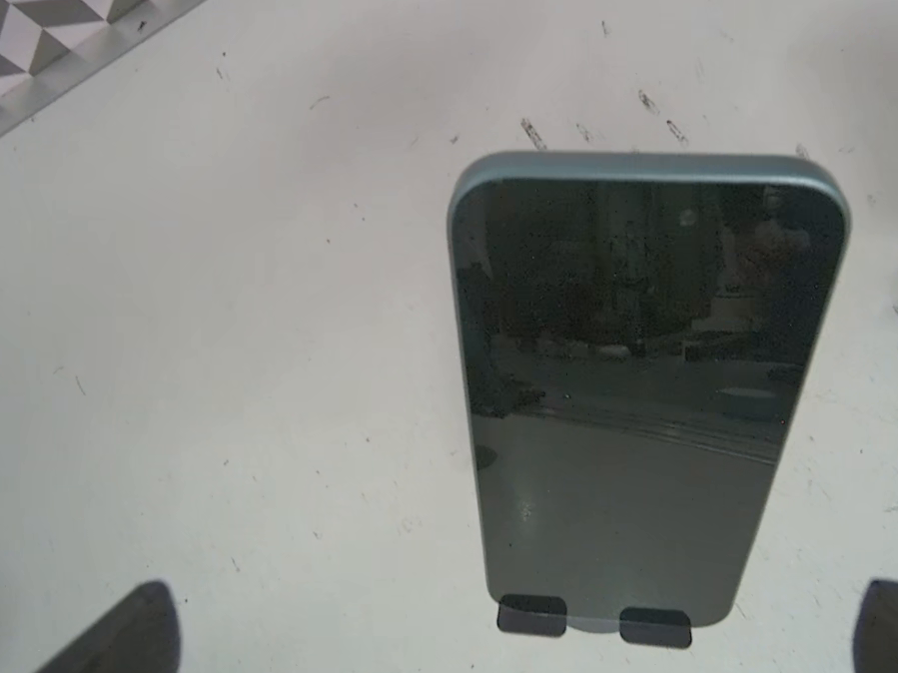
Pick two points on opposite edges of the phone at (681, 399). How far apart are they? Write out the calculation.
Actual span ~ 6.7 cm
Edges: (467, 395), (797, 402)
Apparent span = sqrt((797 - 467)**2 + (402 - 395)**2) = 330 px
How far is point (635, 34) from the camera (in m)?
0.306
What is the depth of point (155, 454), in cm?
29.4
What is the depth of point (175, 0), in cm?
36.5
